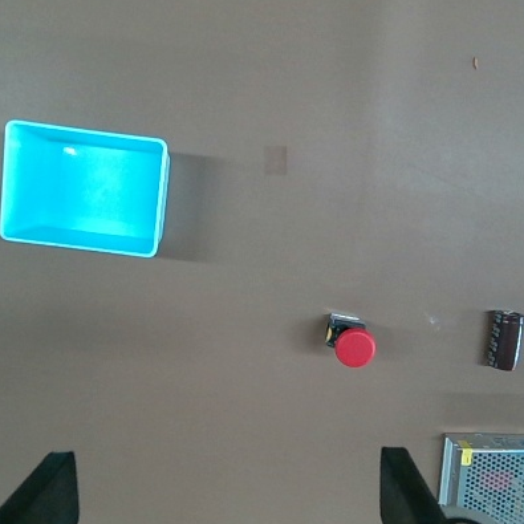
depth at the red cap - 49.1 cm
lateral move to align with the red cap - Right by 9.7 cm
